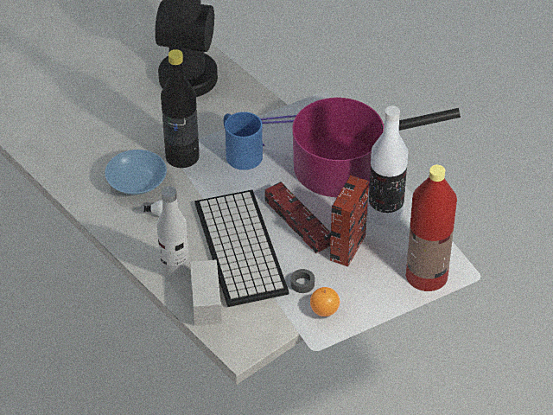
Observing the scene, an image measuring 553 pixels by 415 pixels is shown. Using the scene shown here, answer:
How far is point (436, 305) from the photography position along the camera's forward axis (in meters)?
4.209

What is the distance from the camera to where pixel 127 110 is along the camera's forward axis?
3564mm

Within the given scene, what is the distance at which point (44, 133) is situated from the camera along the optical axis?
138.27 inches

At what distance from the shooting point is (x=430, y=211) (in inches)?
118.70

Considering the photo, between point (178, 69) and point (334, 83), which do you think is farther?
point (334, 83)

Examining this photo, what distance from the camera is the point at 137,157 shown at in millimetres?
3431

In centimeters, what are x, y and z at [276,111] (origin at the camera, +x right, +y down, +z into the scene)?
(0.1, -22.2, 355.9)

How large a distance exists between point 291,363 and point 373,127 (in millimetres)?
899

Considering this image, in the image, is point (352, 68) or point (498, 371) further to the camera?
point (352, 68)

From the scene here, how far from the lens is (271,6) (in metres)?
5.088

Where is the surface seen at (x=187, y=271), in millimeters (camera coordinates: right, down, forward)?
(-185, 134, 3223)

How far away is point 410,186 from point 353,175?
121.7cm

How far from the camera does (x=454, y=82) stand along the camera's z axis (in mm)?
4828

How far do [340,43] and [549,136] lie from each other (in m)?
0.752

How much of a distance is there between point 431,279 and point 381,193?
21.9 centimetres

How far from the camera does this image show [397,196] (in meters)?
3.253

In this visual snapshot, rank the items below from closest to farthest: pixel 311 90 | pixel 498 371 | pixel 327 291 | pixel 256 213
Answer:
pixel 327 291, pixel 256 213, pixel 498 371, pixel 311 90

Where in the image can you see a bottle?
(388, 173)
